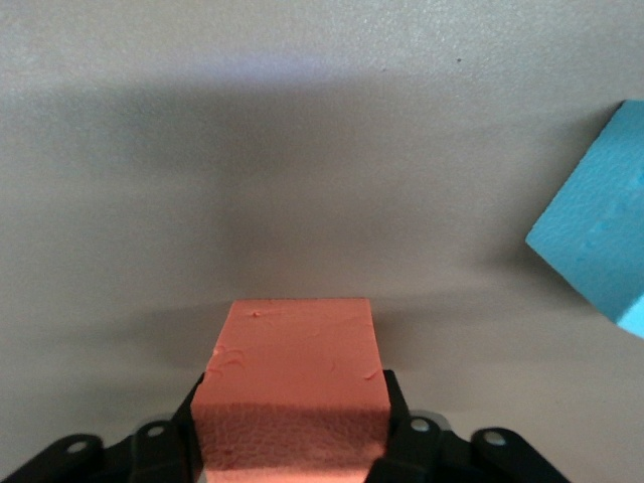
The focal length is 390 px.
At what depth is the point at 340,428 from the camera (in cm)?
11.5

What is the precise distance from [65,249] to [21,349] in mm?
65

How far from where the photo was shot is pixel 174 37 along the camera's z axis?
0.426 ft

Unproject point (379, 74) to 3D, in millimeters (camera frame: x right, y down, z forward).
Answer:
(19, -57, 132)

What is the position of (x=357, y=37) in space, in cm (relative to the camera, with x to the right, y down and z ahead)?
(1.1, -6.8, 12.8)

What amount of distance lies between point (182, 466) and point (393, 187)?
0.110 meters

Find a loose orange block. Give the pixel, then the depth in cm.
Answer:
(292, 373), 12.5 cm

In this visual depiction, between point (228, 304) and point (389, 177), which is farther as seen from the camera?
point (228, 304)

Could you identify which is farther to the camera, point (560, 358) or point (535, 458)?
point (560, 358)

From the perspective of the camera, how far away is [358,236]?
0.156 meters

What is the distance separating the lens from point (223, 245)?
159 mm

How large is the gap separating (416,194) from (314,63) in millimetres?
59

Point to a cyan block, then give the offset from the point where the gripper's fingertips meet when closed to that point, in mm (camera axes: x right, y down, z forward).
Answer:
[596, 265], offset (93, -53, -47)

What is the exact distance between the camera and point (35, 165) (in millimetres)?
149

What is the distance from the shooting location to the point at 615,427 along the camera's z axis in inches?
7.49

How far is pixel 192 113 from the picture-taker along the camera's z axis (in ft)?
0.457

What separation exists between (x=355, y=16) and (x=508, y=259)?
0.108 metres

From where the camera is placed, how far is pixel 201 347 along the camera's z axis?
0.592 feet

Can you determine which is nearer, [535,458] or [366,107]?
[535,458]
